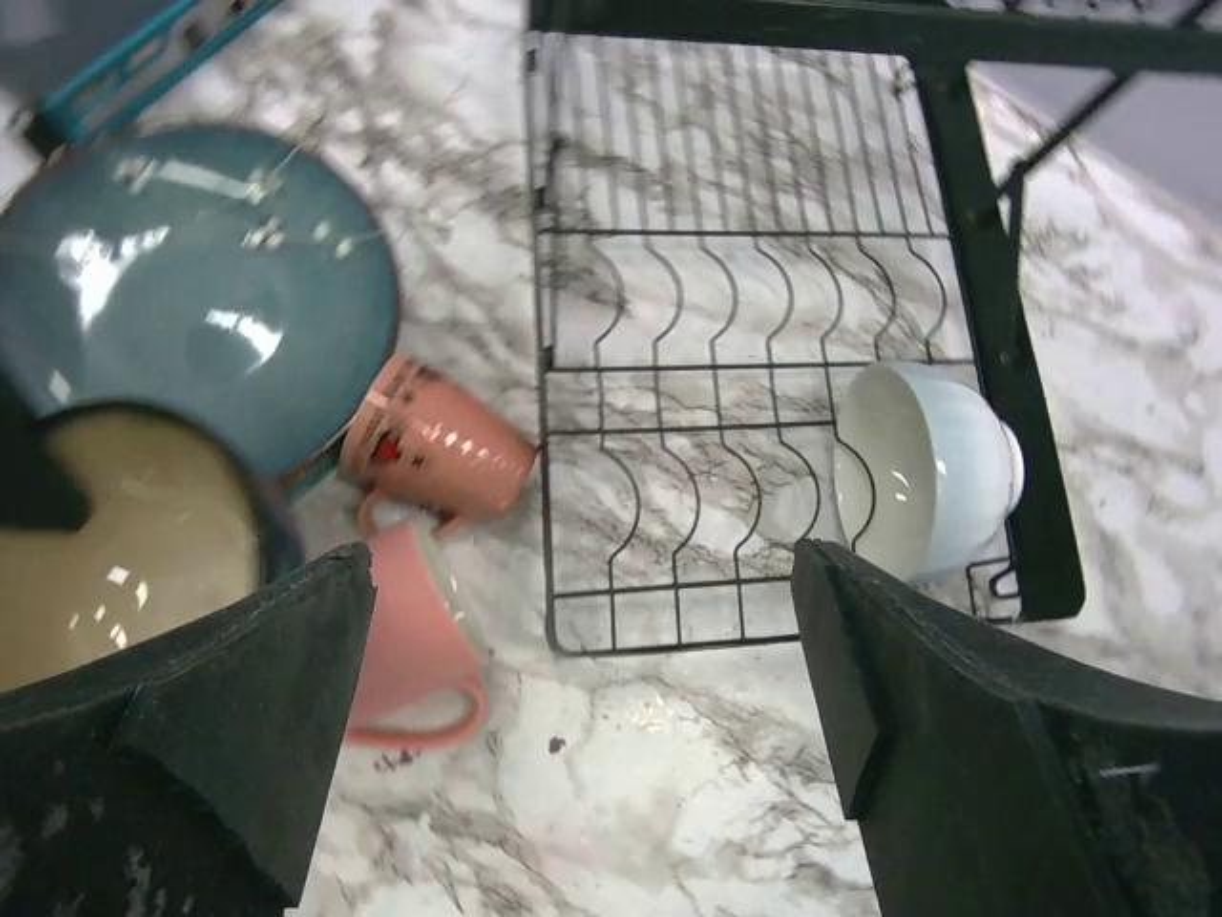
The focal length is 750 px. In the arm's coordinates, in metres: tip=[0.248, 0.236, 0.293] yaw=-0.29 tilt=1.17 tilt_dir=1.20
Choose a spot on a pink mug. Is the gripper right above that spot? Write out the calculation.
Pink mug: pixel (426, 648)
Spot straight below the gripper: (523, 645)
Gap right in the picture ≈ -0.046 m
Gap up in the picture ≈ -0.005 m
Picture right, in the arm's axes = (cos(yaw), sin(yaw)) = (cos(-0.29), sin(-0.29)) = (0.958, -0.286)
Picture up, in the arm's axes = (-sin(yaw), cos(yaw)) = (0.286, 0.958)
Move = gap right × picture right + gap up × picture up = -0.046 × (0.958, -0.286) + (-0.005) × (0.286, 0.958) = (-0.045, 0.008) m
Target = tip + move = (0.248, 0.236) + (-0.045, 0.008) = (0.203, 0.244) m
Length of the move = √((-0.045)² + 0.008²) = 0.046 m
Lined up (within 0.02 m)? 0.046 ≥ 0.02, so no
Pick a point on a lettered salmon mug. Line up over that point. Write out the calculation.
Lettered salmon mug: pixel (426, 444)
Spot straight below the gripper: (523, 645)
Gap right in the picture ≈ -0.053 m
Gap up in the picture ≈ 0.093 m
Picture right, in the arm's axes = (cos(yaw), sin(yaw)) = (cos(-0.29), sin(-0.29)) = (0.958, -0.286)
Picture up, in the arm's axes = (-sin(yaw), cos(yaw)) = (0.286, 0.958)
Move = gap right × picture right + gap up × picture up = -0.053 × (0.958, -0.286) + 0.093 × (0.286, 0.958) = (-0.024, 0.104) m
Target = tip + move = (0.248, 0.236) + (-0.024, 0.104) = (0.224, 0.340) m
Length of the move = √((-0.024)² + 0.104²) = 0.107 m
Lined up to begin with (within 0.02 m)? 0.107 ≥ 0.02, so no
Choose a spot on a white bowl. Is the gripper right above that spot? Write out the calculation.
White bowl: pixel (944, 463)
Spot straight below the gripper: (523, 645)
Gap right in the picture ≈ 0.184 m
Gap up in the picture ≈ 0.073 m
Picture right, in the arm's axes = (cos(yaw), sin(yaw)) = (cos(-0.29), sin(-0.29)) = (0.958, -0.286)
Picture up, in the arm's axes = (-sin(yaw), cos(yaw)) = (0.286, 0.958)
Move = gap right × picture right + gap up × picture up = 0.184 × (0.958, -0.286) + 0.073 × (0.286, 0.958) = (0.197, 0.017) m
Target = tip + move = (0.248, 0.236) + (0.197, 0.017) = (0.445, 0.253) m
Length of the move = √(0.197² + 0.017²) = 0.198 m
Lined up (within 0.02 m)? 0.198 ≥ 0.02, so no
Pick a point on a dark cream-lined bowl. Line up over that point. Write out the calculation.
Dark cream-lined bowl: pixel (184, 533)
Spot straight below the gripper: (523, 645)
Gap right in the picture ≈ -0.119 m
Gap up in the picture ≈ 0.026 m
Picture right, in the arm's axes = (cos(yaw), sin(yaw)) = (cos(-0.29), sin(-0.29)) = (0.958, -0.286)
Picture up, in the arm's axes = (-sin(yaw), cos(yaw)) = (0.286, 0.958)
Move = gap right × picture right + gap up × picture up = -0.119 × (0.958, -0.286) + 0.026 × (0.286, 0.958) = (-0.107, 0.059) m
Target = tip + move = (0.248, 0.236) + (-0.107, 0.059) = (0.141, 0.295) m
Length of the move = √((-0.107)² + 0.059²) = 0.122 m
Lined up to begin with (within 0.02 m)? 0.122 ≥ 0.02, so no
